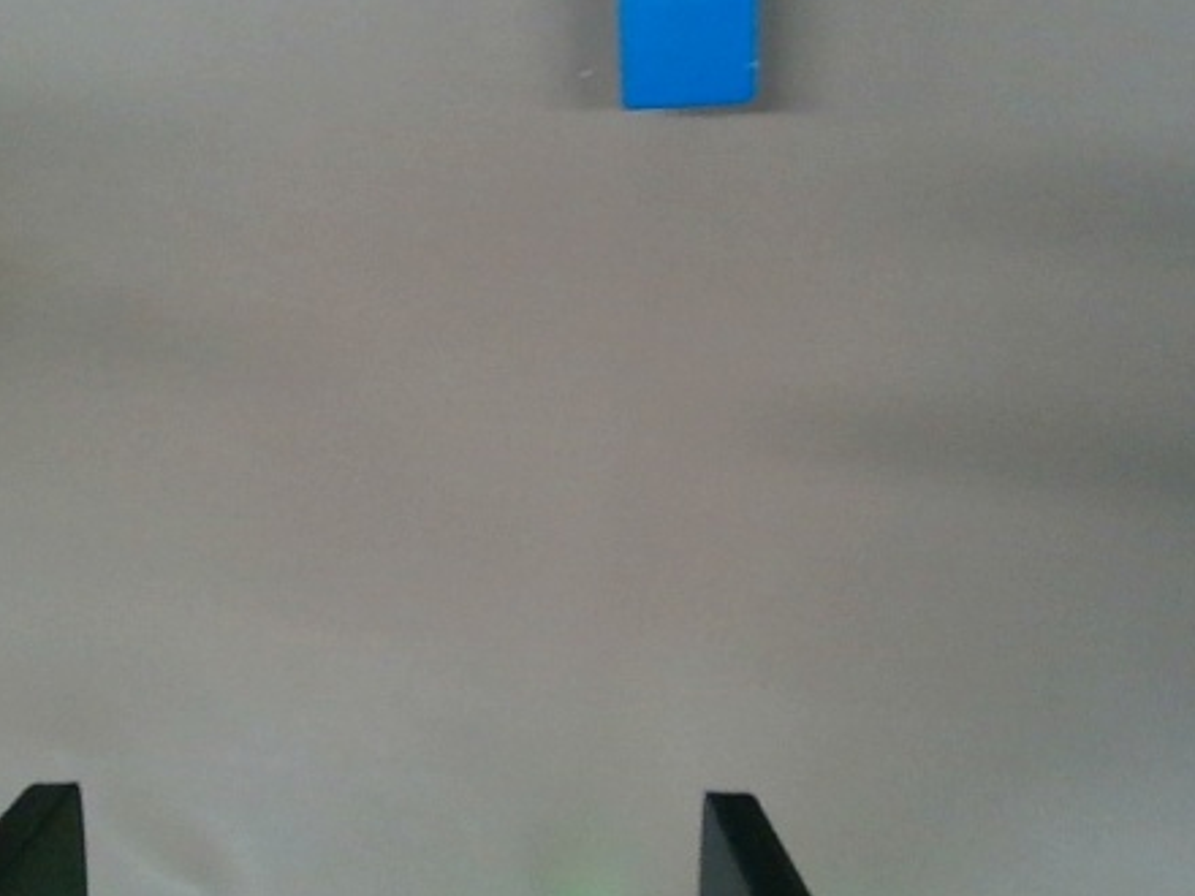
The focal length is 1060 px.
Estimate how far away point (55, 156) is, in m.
0.525
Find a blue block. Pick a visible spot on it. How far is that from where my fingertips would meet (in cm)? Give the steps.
Where the fingertips would meet: pixel (404, 815), depth ≈ 16.4 cm
Blue block: pixel (688, 20), depth ≈ 39.0 cm
Forward = object depth - fingertip depth = 39.0 - 16.4 = 22.6 cm
Right of the fingertips ≈ 9.1 cm
Down from the fingertips ≈ -21.4 cm
Distance = √(forward² + right² + down²) = √(22.6² + 9.1² + (-21.4)²) = 32.4 cm
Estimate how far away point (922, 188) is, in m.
0.446
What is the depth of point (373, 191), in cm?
49.8
